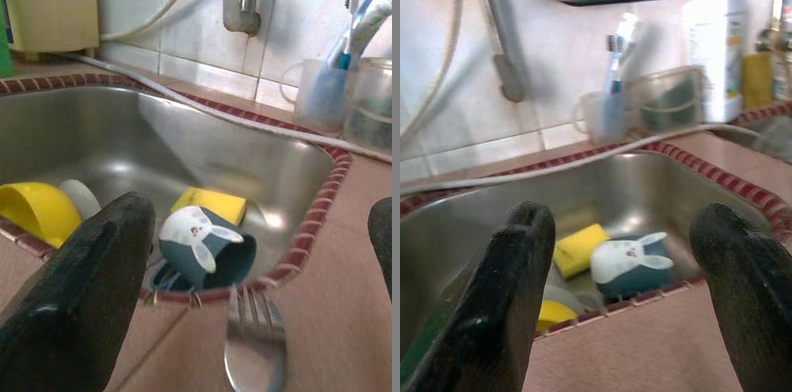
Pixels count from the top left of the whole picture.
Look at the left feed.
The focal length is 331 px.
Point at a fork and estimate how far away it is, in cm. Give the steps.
Location: (254, 347)
Edges: (227, 338), (285, 338)
Size in pixels = 285 - 227 = 58 px
True size ≈ 2.5 cm
Distance = focal length · true size / size in pixels = 331 · 2.5 / 58 = 14.3 cm
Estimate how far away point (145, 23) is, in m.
0.537
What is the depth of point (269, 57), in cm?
47.7
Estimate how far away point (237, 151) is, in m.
0.454
